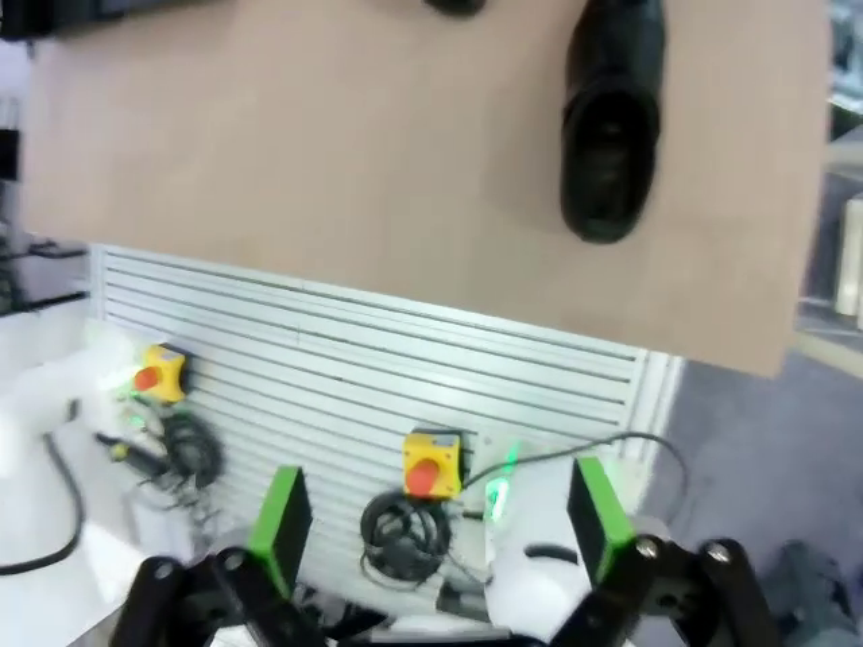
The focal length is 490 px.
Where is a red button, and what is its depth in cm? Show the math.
Pixel: (421, 479)
Edges: (414, 493), (430, 459)
Apparent size = √((430 − 414)² + (493 − 459)²) = 38 px
Physical size ≈ 4.9 cm
Distance = focal length × physical size / apparent size = 490 × 4.9 / 38 = 63.2 cm
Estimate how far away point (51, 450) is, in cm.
65.5
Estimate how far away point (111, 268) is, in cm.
80.6
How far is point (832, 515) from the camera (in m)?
1.186
